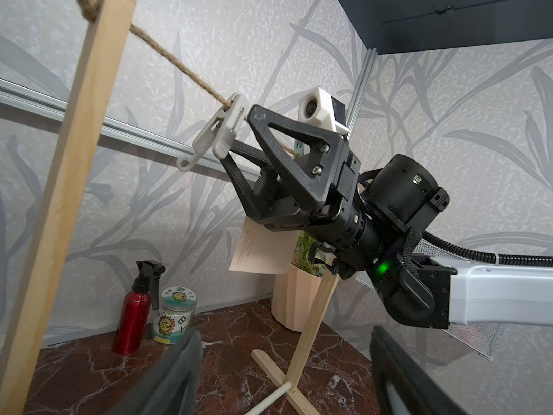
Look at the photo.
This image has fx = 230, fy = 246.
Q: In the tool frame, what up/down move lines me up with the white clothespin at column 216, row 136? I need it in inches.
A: up: 2.0 in
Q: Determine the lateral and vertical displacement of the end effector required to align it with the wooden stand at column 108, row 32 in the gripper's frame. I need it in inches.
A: left: 3.5 in, up: 4.3 in
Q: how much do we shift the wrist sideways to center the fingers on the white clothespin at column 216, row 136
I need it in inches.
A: left: 2.2 in
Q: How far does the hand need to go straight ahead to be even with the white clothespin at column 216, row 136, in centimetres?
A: 12.7 cm
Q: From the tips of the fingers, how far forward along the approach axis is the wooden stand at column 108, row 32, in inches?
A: 3.1 in
